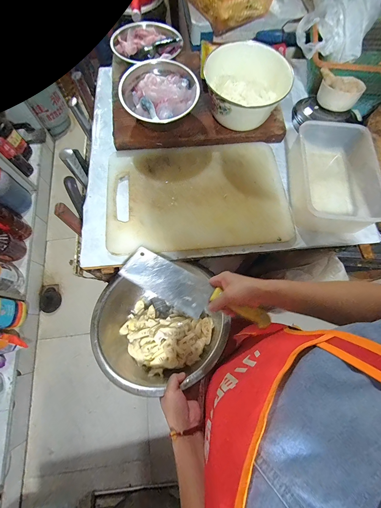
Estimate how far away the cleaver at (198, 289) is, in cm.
41.3
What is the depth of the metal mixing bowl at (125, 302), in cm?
51.1
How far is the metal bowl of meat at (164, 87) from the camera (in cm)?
55.0
